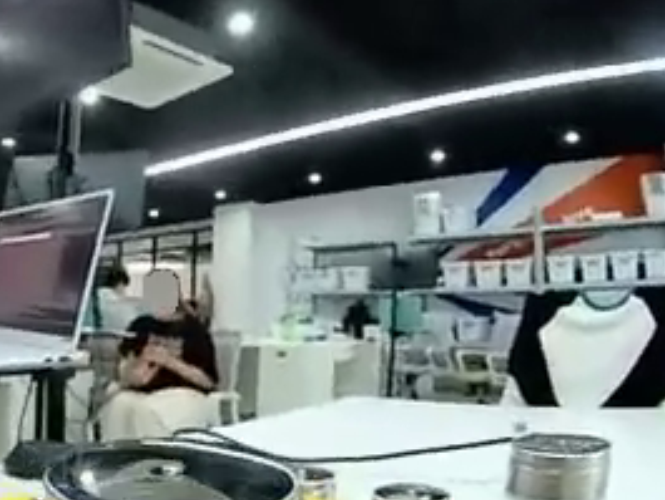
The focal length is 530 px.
What's the z-distance of the surface at (432, 136) from the camera? approximately 533 cm
Is the surface at (154, 315) nearer the camera than the surface at (13, 481), or is it the reverse? the surface at (13, 481)
What depth does the camera see the surface at (538, 368) at? approximately 120 cm
As seen in the photo, which lies farther from the camera: the surface at (176, 71) or the surface at (199, 101)? the surface at (199, 101)
What depth would a depth sensor at the camera report for the surface at (460, 388)? approximately 439 cm
What's the straight distance from the surface at (154, 315) over to the surface at (199, 101)? approximately 247 cm
Estimate the true distance between the surface at (538, 368) and the surface at (13, 481). approximately 113 cm
